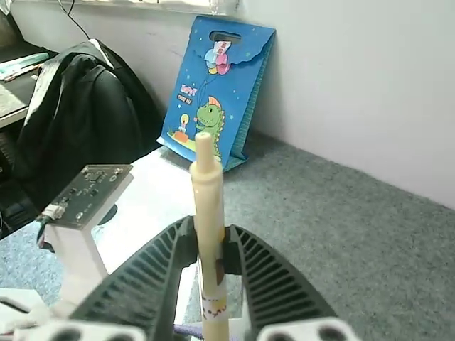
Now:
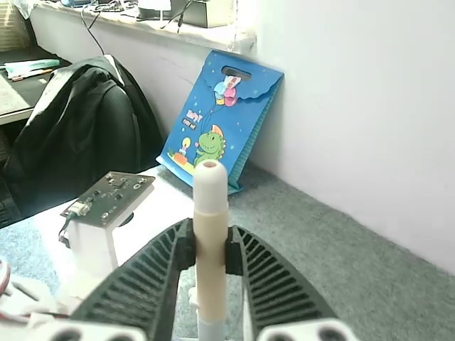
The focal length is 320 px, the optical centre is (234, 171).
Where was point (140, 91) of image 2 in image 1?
[131, 72]
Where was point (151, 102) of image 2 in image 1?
[145, 82]
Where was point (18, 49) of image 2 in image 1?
[5, 48]
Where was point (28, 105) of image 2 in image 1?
[23, 104]
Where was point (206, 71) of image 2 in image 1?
[194, 40]
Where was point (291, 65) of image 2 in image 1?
[282, 19]
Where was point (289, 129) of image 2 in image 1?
[289, 89]
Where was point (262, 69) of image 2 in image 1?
[252, 28]
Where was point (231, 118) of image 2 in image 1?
[226, 87]
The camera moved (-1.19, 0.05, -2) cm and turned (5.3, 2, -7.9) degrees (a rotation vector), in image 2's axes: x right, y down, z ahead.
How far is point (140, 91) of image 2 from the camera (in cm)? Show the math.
In image 1: (131, 72)
Lens distortion: small
Without the rotation = (131, 72) rotated by (-5.3, -2, 7.9) degrees = (134, 89)
Parallax in x = 134 - 140 = -6 px, too small to triangulate
Depth ≈ 97.4 cm
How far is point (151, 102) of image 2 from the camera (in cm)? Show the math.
In image 1: (145, 82)
Lens distortion: small
Without the rotation = (145, 82) rotated by (-5.3, -2, 7.9) degrees = (146, 101)
Parallax in x = 146 - 151 = -5 px, too small to triangulate
Depth ≈ 100.7 cm
